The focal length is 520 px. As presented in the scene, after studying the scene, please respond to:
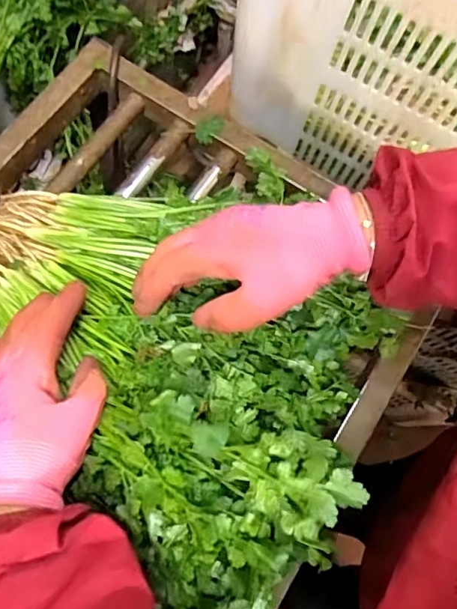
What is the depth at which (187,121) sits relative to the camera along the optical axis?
1.750 feet

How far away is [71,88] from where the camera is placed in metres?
0.53

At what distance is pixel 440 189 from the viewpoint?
11.99 inches

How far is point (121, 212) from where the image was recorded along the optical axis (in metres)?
0.45

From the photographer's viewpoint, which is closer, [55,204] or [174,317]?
[174,317]

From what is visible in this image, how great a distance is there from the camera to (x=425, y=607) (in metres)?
0.22

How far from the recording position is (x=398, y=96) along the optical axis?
0.46 m

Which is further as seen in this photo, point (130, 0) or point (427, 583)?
point (130, 0)

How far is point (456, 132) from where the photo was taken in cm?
45.7

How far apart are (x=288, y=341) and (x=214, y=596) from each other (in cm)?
18.2

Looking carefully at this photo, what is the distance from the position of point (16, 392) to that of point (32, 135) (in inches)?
12.00

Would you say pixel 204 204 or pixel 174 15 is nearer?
pixel 204 204

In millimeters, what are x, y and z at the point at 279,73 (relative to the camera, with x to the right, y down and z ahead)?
(51, -229, 510)

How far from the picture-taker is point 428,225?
0.30 m

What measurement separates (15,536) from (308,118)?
46.9 centimetres

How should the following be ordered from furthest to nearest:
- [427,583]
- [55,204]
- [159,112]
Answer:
[159,112], [55,204], [427,583]

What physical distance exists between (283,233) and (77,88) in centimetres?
32.9

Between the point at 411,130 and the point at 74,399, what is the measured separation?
1.253ft

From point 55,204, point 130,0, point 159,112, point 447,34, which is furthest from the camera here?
point 130,0

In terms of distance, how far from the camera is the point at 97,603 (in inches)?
9.96

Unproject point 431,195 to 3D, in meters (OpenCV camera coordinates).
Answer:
(0.116, -0.063, 0.303)

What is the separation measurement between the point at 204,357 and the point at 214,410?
4.2 centimetres

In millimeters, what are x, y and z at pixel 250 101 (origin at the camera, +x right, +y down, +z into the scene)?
(24, -223, 561)
